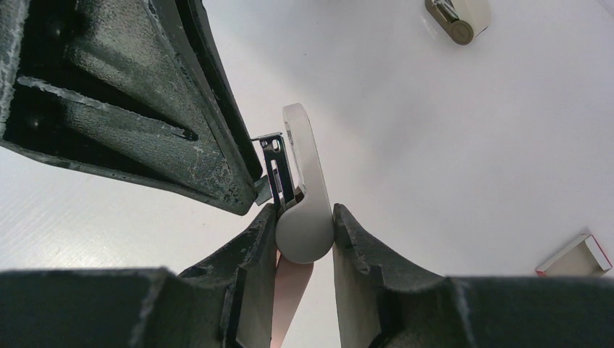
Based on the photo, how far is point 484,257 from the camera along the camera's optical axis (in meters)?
0.30

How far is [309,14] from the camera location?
30.6 centimetres

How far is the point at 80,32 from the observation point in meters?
0.09

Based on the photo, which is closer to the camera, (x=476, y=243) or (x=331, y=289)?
(x=331, y=289)

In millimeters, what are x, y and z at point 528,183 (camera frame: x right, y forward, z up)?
(221, 312, -9)

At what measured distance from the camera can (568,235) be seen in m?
0.31

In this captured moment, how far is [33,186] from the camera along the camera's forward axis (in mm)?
259

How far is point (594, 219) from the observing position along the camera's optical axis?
31.6cm

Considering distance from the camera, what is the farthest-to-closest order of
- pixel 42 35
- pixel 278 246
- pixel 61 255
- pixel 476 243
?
pixel 476 243
pixel 61 255
pixel 278 246
pixel 42 35

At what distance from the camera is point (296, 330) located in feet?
0.89

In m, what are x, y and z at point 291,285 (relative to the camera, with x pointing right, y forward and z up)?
(-0.008, 0.134, -0.048)

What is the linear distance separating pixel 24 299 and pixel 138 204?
264mm

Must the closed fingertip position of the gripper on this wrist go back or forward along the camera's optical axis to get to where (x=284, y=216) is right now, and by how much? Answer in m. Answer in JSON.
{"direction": "back", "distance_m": 0.022}

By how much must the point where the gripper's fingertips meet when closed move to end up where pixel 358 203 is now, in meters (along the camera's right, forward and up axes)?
(0.047, 0.140, -0.010)

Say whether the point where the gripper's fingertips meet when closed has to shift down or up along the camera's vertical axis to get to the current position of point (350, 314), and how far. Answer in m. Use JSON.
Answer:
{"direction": "down", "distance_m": 0.020}

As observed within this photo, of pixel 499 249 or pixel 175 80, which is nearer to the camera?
pixel 175 80

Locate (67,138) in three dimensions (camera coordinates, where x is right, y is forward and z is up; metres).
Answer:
(-0.081, 0.102, 0.012)

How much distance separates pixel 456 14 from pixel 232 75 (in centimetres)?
22.4

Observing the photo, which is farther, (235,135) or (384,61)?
(384,61)

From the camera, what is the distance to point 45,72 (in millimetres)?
91

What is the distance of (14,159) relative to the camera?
0.852ft

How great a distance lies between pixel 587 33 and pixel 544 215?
0.691 ft

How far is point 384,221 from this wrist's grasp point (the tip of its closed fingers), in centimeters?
16.0

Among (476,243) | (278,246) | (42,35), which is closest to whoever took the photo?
(42,35)

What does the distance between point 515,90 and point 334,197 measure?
0.22 m

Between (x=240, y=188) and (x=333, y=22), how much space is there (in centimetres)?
24.9
